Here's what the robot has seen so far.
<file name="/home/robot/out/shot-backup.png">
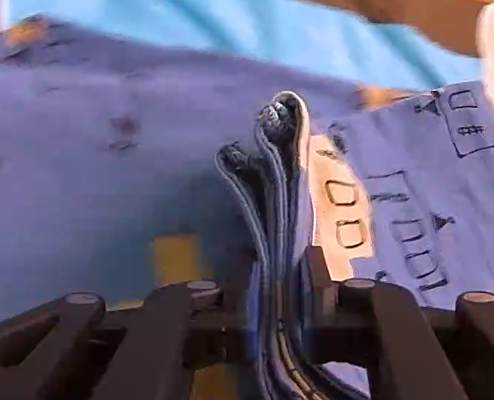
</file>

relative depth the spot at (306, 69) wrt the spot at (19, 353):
180 mm.
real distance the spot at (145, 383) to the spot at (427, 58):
284 mm.
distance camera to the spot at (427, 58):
305 mm.
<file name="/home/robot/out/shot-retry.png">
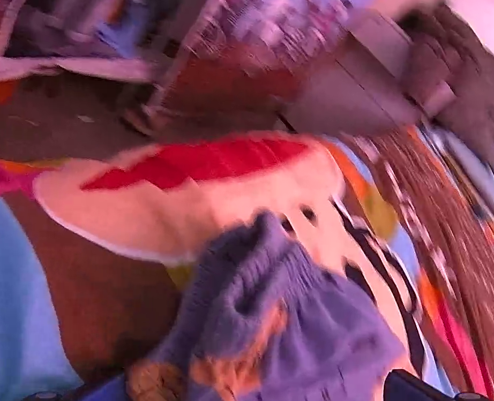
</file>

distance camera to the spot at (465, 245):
751 mm.
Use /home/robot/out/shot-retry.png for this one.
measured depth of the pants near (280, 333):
157 mm.
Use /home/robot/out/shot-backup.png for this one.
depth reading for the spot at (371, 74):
282 mm.
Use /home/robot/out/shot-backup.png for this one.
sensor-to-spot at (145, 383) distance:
72 mm.
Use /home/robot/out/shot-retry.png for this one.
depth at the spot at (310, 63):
1105 mm.
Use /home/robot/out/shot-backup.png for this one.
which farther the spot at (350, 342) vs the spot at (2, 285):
The spot at (2, 285).
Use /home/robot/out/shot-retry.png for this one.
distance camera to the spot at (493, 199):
1312 mm.
